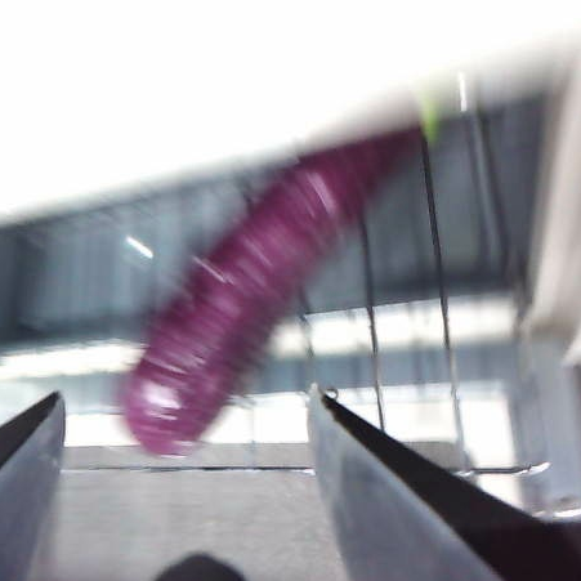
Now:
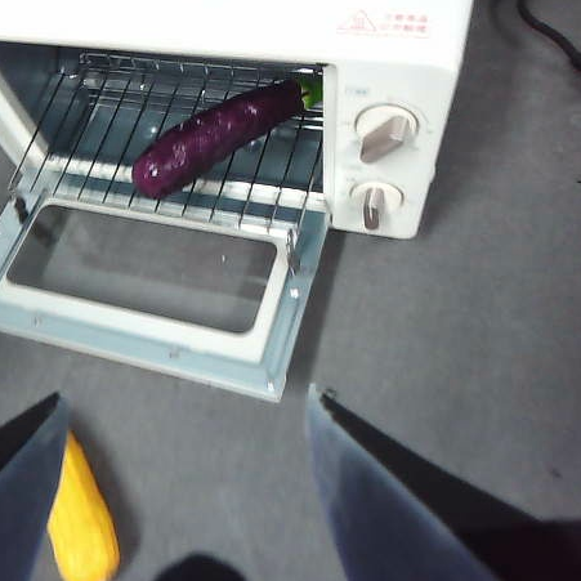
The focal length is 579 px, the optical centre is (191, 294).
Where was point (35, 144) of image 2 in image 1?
out of view
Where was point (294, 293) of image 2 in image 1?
hidden
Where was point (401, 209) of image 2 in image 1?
out of view
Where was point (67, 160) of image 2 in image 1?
[18, 365]
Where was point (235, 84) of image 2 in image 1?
hidden
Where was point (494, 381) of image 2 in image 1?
out of view
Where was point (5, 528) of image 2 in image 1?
on the gripper
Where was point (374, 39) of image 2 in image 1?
out of view
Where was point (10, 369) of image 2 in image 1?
out of view
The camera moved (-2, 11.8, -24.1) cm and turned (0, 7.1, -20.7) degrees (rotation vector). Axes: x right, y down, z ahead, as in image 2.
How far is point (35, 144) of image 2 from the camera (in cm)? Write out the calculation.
In image 1: out of view, so can't triangulate
Depth by eye ~ 51.6 cm
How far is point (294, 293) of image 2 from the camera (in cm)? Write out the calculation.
In image 1: hidden, so can't triangulate
Depth by eye ~ 44.3 cm
